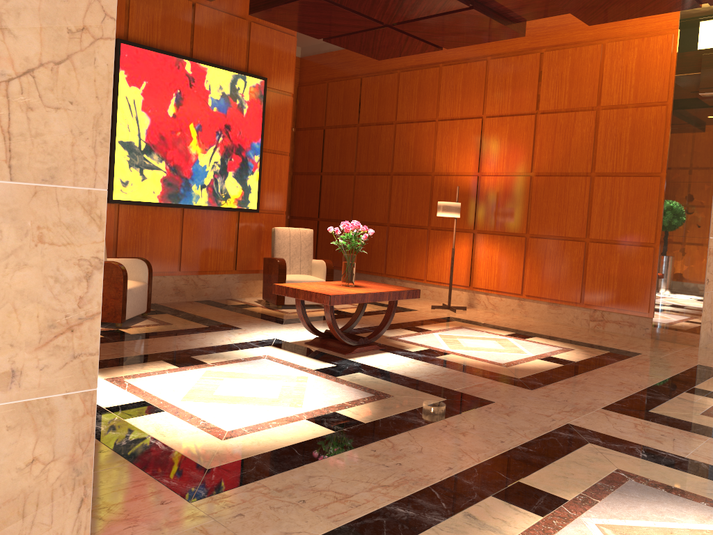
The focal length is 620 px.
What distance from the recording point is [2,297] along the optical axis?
1.65 m

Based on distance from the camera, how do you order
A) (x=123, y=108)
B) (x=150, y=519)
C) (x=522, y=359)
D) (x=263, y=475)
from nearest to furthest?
(x=150, y=519) → (x=263, y=475) → (x=522, y=359) → (x=123, y=108)

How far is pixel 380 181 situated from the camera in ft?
32.3

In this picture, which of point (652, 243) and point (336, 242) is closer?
point (336, 242)

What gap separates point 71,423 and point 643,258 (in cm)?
671

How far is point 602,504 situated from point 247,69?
661 cm

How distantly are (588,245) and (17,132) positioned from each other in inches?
275

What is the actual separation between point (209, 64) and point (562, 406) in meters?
5.50

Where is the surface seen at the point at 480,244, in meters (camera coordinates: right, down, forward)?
(1.72, 0.02, 8.57)

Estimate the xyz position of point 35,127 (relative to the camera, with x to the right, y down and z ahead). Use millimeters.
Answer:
(-871, -313, 1672)

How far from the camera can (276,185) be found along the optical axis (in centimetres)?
829

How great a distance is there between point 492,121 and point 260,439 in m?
6.40

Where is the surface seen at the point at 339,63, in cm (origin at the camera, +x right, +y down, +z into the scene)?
(-29, -308, 1058)

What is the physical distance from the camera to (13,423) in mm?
1691

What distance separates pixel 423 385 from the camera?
439 cm

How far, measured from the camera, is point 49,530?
178cm

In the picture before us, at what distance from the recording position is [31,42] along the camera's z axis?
1.65 m

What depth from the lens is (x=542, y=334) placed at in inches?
271

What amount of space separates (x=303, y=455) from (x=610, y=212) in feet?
18.5

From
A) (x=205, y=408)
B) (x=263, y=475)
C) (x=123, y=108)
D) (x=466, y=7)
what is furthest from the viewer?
(x=123, y=108)

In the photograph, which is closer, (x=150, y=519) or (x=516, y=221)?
(x=150, y=519)

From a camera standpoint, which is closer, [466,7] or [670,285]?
[466,7]

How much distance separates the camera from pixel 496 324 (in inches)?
289
